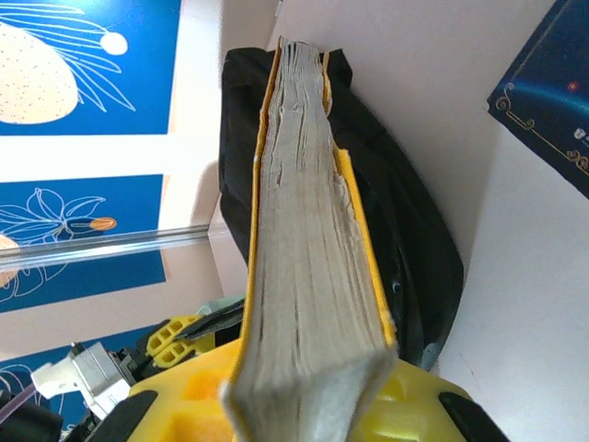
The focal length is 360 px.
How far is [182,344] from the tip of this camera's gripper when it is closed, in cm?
27.8

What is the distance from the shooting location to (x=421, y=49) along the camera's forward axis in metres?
0.305

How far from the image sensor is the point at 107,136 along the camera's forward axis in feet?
2.175

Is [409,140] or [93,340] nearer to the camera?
[409,140]

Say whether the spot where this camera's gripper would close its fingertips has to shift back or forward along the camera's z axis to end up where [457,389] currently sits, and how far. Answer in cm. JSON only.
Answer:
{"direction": "back", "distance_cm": 2.9}

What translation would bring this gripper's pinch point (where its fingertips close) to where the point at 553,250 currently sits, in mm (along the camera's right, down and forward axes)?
(168, -15, 138)

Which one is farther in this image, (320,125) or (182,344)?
(182,344)

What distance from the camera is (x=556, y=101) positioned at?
21.3cm

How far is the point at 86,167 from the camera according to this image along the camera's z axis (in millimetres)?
710

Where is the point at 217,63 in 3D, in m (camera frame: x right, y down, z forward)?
(-0.127, -0.265, 0.608)

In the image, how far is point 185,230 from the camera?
1.040 metres

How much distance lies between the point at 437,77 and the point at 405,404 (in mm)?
294

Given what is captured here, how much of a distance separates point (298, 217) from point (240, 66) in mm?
382

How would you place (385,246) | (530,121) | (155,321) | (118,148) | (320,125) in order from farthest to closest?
(155,321)
(118,148)
(385,246)
(530,121)
(320,125)

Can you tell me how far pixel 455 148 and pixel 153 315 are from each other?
83.9cm

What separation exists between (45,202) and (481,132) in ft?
2.703

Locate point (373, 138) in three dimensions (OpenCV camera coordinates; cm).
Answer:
(7.3, -7.5, 32.8)

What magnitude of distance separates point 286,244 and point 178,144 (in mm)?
729

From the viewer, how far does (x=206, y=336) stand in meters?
0.347

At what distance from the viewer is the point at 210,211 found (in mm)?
1003

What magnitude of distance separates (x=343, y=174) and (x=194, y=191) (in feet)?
2.832

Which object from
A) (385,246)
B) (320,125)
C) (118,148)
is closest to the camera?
(320,125)

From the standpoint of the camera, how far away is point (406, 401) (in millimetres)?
62

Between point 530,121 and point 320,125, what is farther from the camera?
point 530,121

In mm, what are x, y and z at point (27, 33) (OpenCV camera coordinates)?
(-349, -246, 471)

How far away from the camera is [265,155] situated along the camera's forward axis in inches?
3.33

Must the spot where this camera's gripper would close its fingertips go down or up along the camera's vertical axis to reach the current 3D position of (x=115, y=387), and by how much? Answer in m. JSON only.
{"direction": "down", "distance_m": 0.097}
